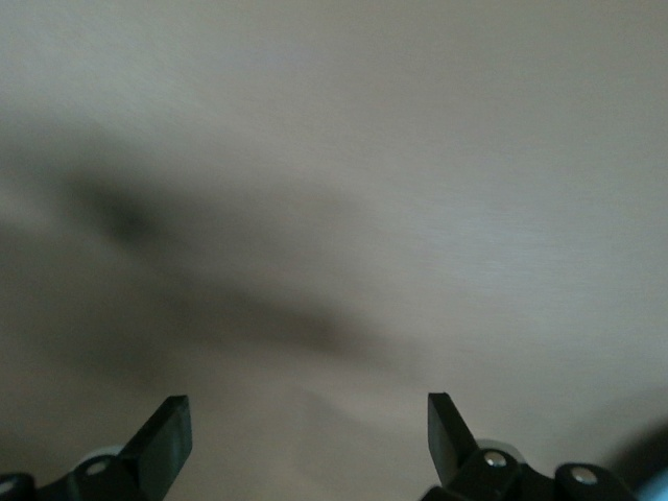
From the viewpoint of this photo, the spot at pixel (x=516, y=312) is 0.21 meters away.
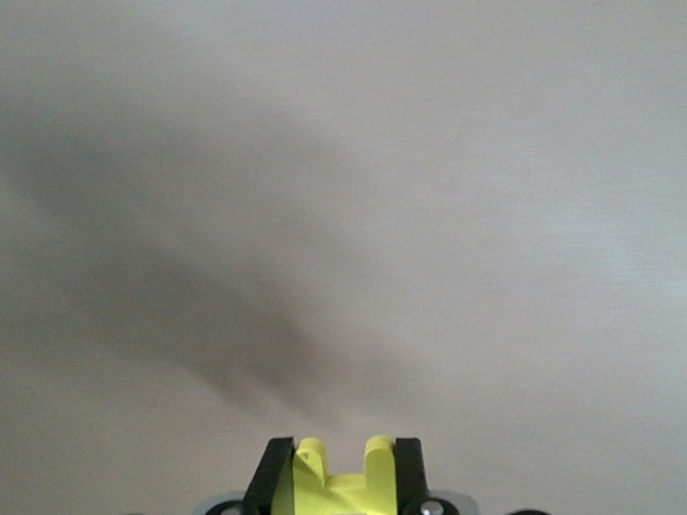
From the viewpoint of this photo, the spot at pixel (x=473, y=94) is 0.21 meters away.
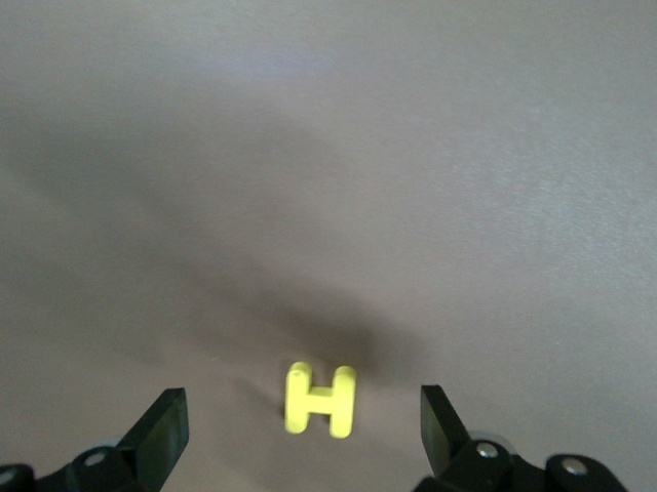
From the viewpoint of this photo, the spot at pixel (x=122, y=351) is 0.19 meters away.
